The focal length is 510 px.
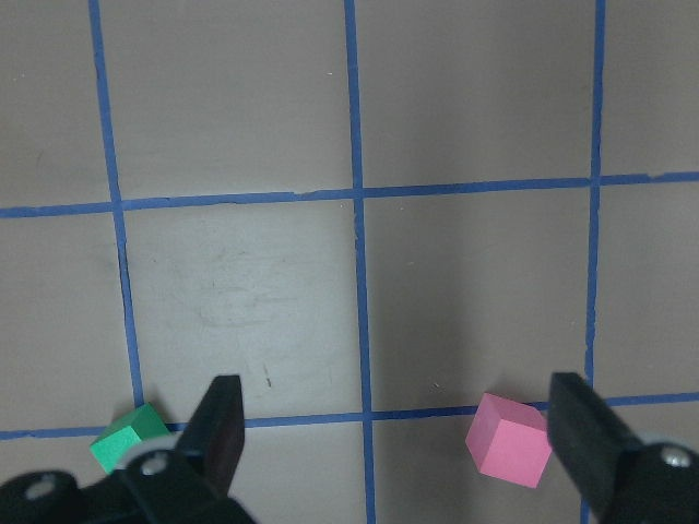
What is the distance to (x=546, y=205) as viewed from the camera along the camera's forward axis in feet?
1.690

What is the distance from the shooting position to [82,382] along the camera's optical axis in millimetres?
531

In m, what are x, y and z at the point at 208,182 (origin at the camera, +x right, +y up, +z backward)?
(-0.147, 0.076, -0.502)

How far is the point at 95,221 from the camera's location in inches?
19.86

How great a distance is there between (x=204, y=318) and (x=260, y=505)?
0.219m

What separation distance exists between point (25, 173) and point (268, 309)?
0.884 ft

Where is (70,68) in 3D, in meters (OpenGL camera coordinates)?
(-0.272, 0.182, -0.481)

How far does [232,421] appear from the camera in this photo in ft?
0.433

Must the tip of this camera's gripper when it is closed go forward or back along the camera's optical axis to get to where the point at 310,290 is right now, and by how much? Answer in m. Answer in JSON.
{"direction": "forward", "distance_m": 0.363}

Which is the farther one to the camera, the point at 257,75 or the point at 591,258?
the point at 591,258

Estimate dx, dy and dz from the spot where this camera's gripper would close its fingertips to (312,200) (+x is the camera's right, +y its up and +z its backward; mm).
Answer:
(-56, 98, -349)

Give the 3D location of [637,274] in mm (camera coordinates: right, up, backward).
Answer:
(290, -15, -530)

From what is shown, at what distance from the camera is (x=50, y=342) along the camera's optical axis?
0.523m

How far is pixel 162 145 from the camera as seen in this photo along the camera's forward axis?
1.624 feet

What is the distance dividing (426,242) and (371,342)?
118 millimetres

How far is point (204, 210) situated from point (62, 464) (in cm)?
31.7

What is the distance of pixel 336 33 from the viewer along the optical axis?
48.3cm

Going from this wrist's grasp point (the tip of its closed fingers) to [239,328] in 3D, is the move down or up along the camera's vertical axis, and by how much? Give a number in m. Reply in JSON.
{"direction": "down", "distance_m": 0.031}

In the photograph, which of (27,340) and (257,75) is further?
(27,340)

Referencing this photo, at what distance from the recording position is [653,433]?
1.832ft

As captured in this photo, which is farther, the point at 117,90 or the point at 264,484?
the point at 264,484

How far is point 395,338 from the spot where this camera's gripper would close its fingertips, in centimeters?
37.8

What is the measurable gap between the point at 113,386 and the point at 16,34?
355 millimetres

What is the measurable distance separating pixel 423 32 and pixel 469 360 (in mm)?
332

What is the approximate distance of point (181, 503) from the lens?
0.084 m
